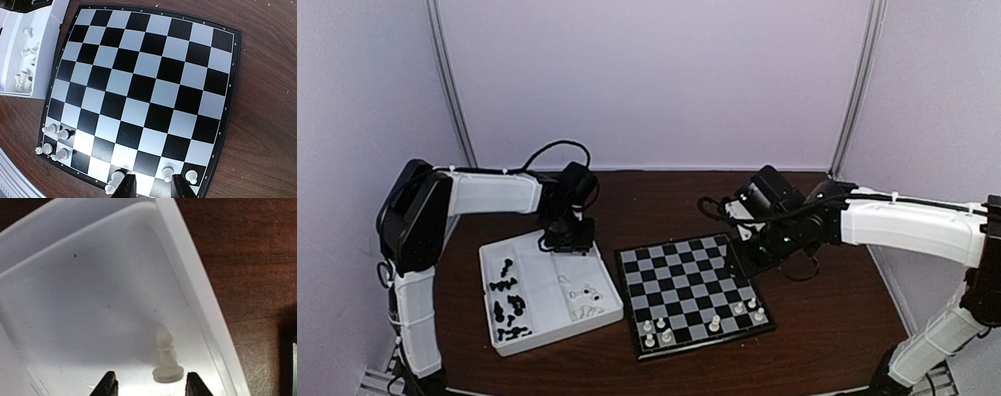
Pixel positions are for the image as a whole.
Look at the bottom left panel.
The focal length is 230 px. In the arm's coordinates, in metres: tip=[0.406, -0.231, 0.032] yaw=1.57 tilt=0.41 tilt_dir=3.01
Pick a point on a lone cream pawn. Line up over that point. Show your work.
Lone cream pawn: at (166, 360)
Where the gripper would land: (150, 370)
Gap right in the image: about 0.009 m
Gap up in the image: about 0.002 m
Image right, in the arm's axes = (cos(yaw), sin(yaw)) = (cos(1.57), sin(1.57)) = (0.001, 1.000)
Image up, in the arm's axes = (-sin(yaw), cos(yaw)) = (-1.000, 0.001)
Move = gap right * image right + gap up * image up = 0.009 * (0.001, 1.000) + 0.002 * (-1.000, 0.001) = (-0.002, 0.009) m
Goal = tip + move = (0.406, -0.231) + (-0.002, 0.009) = (0.404, -0.222) m
Distance to move = sqrt((-0.002)^2 + 0.009^2) = 0.009 m
Lined up already (within 0.02 m)? 0.009 < 0.02, so yes
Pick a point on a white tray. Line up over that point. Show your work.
White tray: at (192, 254)
Where the gripper would land: (150, 370)
Gap right in the image: about 0.011 m
Gap up in the image: about 0.056 m
Image right, in the arm's axes = (cos(yaw), sin(yaw)) = (cos(1.57), sin(1.57)) = (0.001, 1.000)
Image up, in the arm's axes = (-sin(yaw), cos(yaw)) = (-1.000, 0.001)
Move = gap right * image right + gap up * image up = 0.011 * (0.001, 1.000) + 0.056 * (-1.000, 0.001) = (-0.056, 0.011) m
Goal = tip + move = (0.406, -0.231) + (-0.056, 0.011) = (0.350, -0.220) m
Distance to move = sqrt((-0.056)^2 + 0.011^2) = 0.057 m
Lined up already (within 0.02 m)? 0.057 >= 0.02, so no
